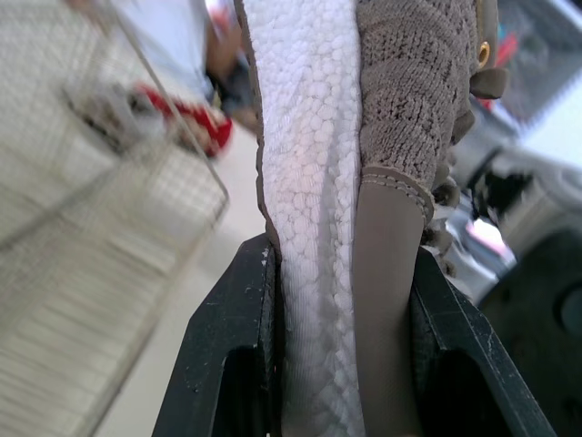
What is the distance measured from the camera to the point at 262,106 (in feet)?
0.301

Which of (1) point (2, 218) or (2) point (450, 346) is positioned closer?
(2) point (450, 346)

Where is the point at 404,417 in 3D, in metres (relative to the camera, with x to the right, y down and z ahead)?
(0.020, 0.035, 0.062)

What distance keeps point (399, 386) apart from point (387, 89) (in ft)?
0.205

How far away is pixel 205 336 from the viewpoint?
6.0cm

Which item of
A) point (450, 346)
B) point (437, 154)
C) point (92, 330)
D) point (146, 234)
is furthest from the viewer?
point (146, 234)

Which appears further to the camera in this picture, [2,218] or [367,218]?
[2,218]

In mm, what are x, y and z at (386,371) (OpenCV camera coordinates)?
(17, 28, 63)

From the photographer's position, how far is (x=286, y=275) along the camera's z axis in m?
0.071

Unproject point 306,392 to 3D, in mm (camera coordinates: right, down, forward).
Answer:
(3, 33, 66)

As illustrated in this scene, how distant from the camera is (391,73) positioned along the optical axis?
8.5 centimetres

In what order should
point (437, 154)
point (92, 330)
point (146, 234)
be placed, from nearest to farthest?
point (437, 154) < point (92, 330) < point (146, 234)

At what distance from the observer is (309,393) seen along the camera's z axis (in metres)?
0.066

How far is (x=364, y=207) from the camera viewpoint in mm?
70

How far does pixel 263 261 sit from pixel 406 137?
4.0cm

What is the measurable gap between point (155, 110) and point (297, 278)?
0.441 metres

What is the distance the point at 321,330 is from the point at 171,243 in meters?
0.343

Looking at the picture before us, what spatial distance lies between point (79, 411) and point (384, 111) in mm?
257

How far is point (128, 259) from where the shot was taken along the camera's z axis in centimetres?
33.3

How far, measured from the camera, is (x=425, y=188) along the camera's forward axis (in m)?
0.073

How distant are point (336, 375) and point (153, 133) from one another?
421mm

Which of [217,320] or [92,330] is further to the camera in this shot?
[92,330]

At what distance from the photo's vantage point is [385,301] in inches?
2.56
